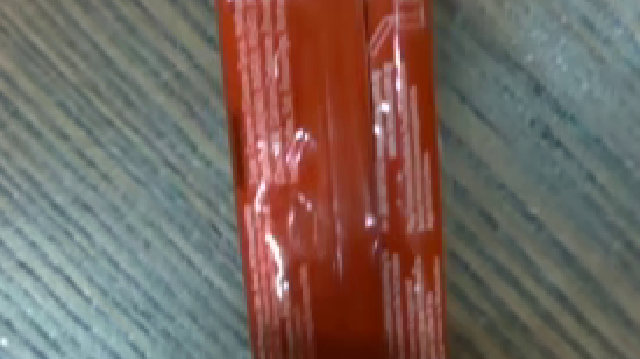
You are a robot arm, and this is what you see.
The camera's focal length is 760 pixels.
Please tell me the depth of the long red packet at column 322, row 169 as seen from the camera. -> 100 millimeters
Compute the depth of the spot at pixel column 17, row 229 in camera coordinates. -> 119 millimeters
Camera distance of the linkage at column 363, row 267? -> not in this picture
